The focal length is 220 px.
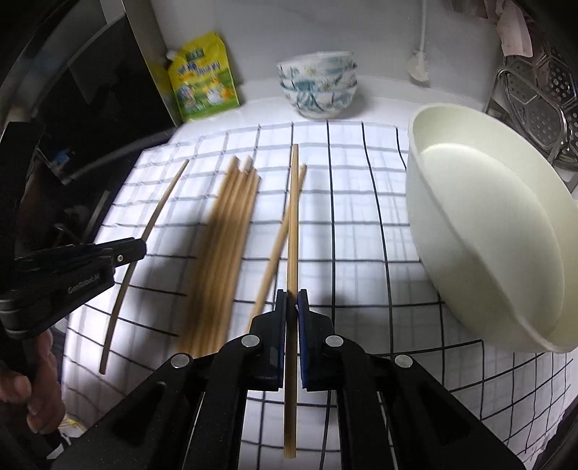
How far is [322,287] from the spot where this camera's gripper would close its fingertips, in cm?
5.3

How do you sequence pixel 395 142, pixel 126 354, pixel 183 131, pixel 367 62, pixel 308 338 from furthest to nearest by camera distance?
pixel 183 131, pixel 367 62, pixel 395 142, pixel 126 354, pixel 308 338

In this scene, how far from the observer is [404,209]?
203mm

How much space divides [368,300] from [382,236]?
6.2 centimetres

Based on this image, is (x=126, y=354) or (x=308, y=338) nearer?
(x=308, y=338)

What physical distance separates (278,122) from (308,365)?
344 mm

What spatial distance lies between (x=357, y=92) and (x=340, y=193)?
0.282 meters

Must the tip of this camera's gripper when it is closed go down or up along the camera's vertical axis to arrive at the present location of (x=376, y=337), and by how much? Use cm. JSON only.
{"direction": "down", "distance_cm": 3.3}

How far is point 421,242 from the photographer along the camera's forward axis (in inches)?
6.00

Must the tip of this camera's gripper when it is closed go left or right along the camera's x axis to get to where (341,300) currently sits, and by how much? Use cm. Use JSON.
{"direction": "right", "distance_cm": 3.9}

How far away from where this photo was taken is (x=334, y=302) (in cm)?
16.8

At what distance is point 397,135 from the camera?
245 millimetres

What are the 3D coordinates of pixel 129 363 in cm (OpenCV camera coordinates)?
(-15.9, 11.6, 15.3)

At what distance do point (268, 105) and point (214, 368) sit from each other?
42.2 cm

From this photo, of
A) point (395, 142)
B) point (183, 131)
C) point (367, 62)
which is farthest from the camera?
point (183, 131)

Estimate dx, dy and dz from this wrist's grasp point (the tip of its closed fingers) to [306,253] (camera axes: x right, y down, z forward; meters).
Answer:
(0.013, -0.030, 0.063)

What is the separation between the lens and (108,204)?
0.941 ft

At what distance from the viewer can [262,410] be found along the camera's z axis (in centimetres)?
13.1

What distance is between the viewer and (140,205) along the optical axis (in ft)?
0.832

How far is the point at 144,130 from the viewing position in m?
0.347

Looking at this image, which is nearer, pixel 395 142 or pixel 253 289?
pixel 253 289

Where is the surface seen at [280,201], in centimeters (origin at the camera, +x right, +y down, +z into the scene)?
(-1.0, -4.6, 22.4)

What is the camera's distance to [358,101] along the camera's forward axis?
1.086 feet

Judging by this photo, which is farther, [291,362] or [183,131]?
[183,131]

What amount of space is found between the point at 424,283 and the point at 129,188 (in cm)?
40.1

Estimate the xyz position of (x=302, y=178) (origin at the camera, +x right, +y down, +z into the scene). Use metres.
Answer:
(0.014, -0.074, 0.235)

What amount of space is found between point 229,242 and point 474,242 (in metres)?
0.231
